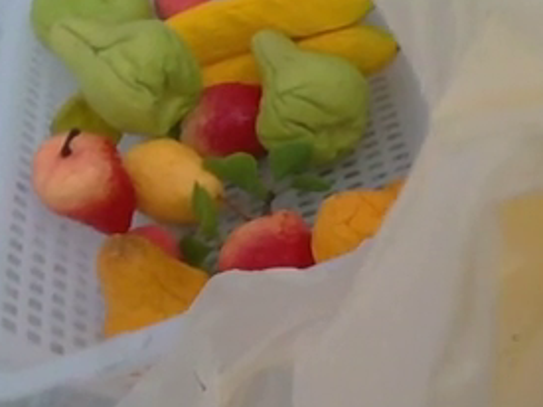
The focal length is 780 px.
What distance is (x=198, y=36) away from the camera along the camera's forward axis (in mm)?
529

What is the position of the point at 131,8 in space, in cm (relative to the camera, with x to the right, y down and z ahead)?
(-8.5, -12.1, 52.8)

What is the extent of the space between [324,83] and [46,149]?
15.3 cm

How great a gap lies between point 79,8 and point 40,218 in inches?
5.65

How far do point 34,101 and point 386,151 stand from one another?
21.4cm

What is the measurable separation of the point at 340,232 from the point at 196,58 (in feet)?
0.69

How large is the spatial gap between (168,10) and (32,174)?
0.16m

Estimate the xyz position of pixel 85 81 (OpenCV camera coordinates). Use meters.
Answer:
(-0.104, -0.068, 0.484)

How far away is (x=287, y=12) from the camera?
19.60 inches

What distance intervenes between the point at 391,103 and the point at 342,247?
0.15 m

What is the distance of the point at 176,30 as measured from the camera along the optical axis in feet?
1.75

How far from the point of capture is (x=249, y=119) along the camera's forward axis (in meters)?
0.50

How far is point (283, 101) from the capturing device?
45.2cm

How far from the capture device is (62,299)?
43.3 cm

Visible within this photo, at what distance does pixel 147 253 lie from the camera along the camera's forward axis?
399 mm

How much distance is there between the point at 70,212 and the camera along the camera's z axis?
17.36 inches

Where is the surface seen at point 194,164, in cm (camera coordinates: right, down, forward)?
(-4.4, -2.2, 47.9)

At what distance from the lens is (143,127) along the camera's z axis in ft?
1.59
